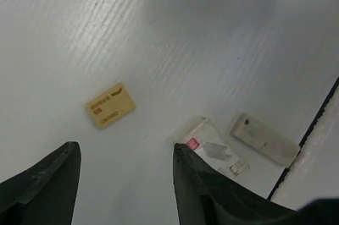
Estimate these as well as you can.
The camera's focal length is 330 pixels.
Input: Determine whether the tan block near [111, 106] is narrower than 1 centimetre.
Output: Nope.
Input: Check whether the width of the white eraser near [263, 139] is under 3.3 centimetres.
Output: Yep.
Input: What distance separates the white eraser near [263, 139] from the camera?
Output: About 25.8 centimetres.
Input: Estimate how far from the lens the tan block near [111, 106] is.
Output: About 24.1 centimetres.
